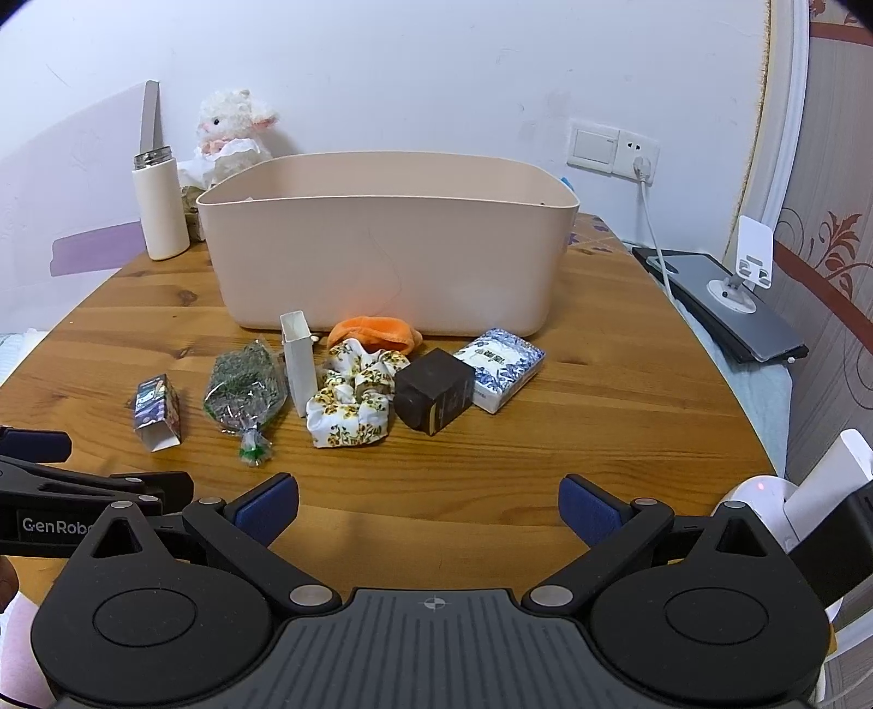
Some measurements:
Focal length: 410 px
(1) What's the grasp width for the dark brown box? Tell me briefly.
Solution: Approximately 2.1 inches.
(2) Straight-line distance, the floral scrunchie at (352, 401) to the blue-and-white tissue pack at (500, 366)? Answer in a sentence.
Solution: They're about 3.9 inches apart.
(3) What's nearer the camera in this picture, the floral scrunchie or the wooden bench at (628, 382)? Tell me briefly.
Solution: Closer: the floral scrunchie
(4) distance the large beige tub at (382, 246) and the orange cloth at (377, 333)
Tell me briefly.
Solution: Estimated: 2.4 inches.
